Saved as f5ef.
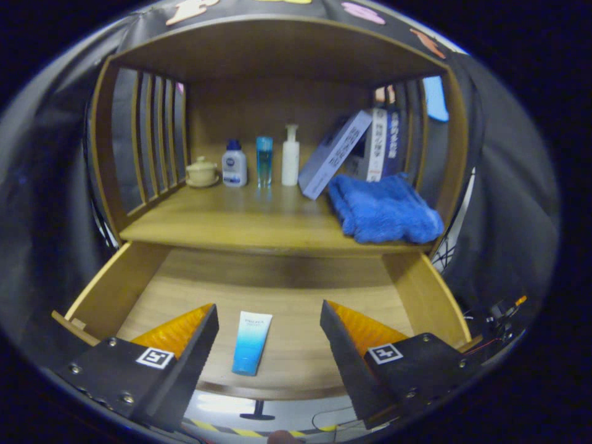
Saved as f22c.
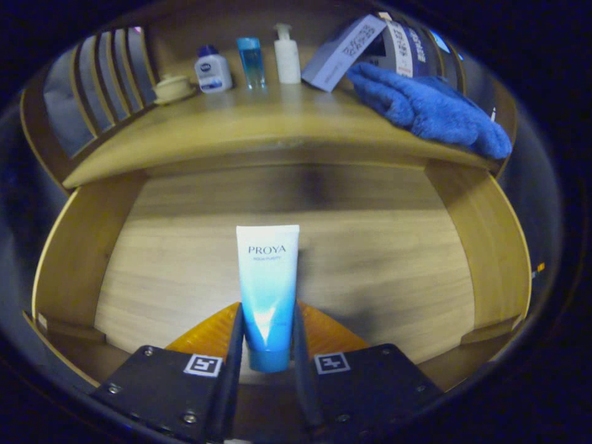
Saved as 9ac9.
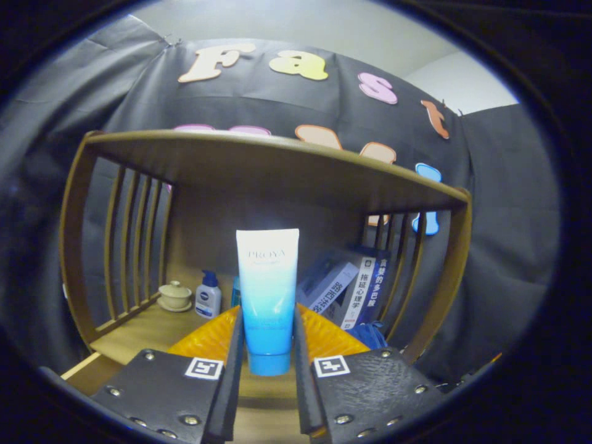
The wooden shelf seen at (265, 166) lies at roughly 26.0 centimetres from the camera.
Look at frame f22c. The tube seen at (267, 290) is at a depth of 11.8 centimetres.
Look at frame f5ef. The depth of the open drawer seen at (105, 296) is 17.1 centimetres.
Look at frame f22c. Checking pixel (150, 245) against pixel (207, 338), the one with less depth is pixel (207, 338).
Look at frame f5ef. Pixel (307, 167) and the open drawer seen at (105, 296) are 53.8 centimetres apart.
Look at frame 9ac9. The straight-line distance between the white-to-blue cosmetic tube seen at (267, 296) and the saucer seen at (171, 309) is 42.2 centimetres.
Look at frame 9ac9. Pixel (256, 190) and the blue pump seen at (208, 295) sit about 29.7 centimetres from each other.
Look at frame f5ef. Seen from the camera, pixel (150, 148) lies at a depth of 30.4 centimetres.
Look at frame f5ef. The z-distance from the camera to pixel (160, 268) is 33.6 centimetres.
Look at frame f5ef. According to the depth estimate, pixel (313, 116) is 48.6 centimetres from the camera.
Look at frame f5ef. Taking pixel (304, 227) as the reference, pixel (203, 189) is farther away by 15.8 centimetres.
